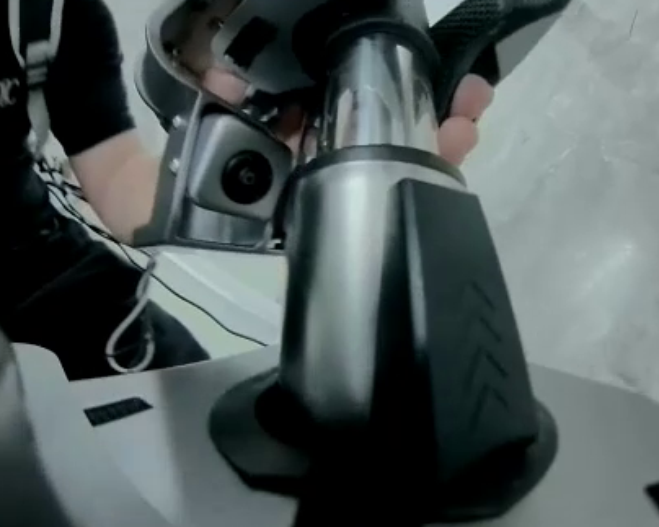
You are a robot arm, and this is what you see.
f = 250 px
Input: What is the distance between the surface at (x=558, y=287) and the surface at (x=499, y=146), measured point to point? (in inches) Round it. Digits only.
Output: 32
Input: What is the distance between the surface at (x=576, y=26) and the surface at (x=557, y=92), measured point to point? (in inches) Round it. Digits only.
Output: 21
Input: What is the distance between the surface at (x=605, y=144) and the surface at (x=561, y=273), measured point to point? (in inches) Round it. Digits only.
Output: 13
